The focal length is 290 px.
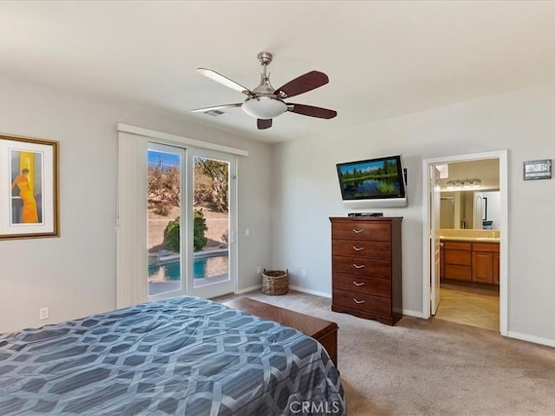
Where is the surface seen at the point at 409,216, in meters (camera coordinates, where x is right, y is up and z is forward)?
(1.79, -0.12, 3.96)

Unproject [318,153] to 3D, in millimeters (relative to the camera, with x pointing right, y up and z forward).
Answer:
(692, 919, 4934)

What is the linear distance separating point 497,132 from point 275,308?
3145 mm

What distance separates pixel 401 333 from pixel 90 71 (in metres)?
4.18

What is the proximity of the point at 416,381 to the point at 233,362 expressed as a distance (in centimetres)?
175

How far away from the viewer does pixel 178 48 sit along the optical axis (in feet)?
7.70

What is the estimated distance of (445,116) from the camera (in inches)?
144

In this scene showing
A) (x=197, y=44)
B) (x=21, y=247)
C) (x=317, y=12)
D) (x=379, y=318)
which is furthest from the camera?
(x=379, y=318)

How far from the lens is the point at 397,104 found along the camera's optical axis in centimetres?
358

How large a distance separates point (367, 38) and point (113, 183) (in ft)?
10.1

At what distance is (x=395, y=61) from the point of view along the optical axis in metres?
2.54

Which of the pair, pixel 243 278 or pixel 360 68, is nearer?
pixel 360 68

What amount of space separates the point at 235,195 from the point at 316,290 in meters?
2.12

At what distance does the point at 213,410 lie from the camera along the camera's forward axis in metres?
1.15

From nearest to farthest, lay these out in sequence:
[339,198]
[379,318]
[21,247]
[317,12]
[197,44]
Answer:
[317,12] < [197,44] < [21,247] < [379,318] < [339,198]

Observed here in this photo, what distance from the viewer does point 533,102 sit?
10.1 ft

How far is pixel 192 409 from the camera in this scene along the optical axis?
1.14m

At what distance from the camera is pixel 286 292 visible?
5.02 m

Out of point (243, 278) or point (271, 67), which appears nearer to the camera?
point (271, 67)

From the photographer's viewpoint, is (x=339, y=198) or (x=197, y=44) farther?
(x=339, y=198)

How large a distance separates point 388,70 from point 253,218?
3291 millimetres

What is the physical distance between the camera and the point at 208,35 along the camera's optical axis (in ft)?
7.15

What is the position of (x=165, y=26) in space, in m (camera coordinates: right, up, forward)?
(-0.79, 1.28, 2.08)
